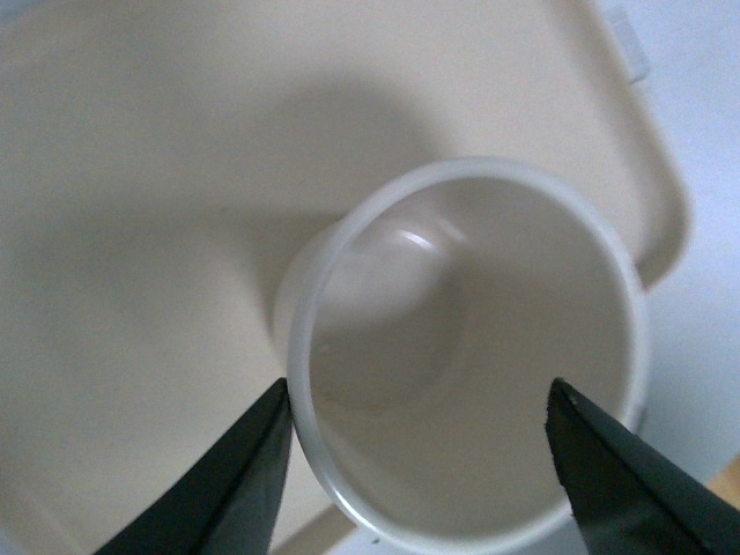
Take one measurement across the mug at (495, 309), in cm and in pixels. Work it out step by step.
Real span ≈ 10.0 cm
Opposite edges: (352, 520), (574, 193)
Apparent span = sqrt((574 - 352)^2 + (520 - 193)^2) = 395 px
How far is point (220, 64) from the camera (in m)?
0.166
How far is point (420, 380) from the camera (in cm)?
18.5
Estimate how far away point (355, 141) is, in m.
0.178
